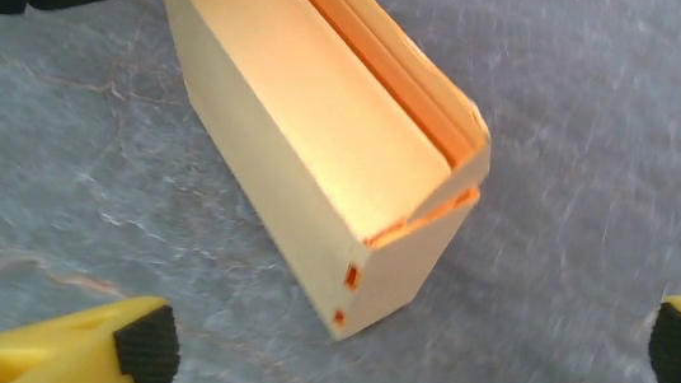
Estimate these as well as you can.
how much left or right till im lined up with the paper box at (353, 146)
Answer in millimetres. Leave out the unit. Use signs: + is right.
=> -18
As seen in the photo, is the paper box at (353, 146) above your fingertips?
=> yes
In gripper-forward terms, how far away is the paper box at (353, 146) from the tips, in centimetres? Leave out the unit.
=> 6.9
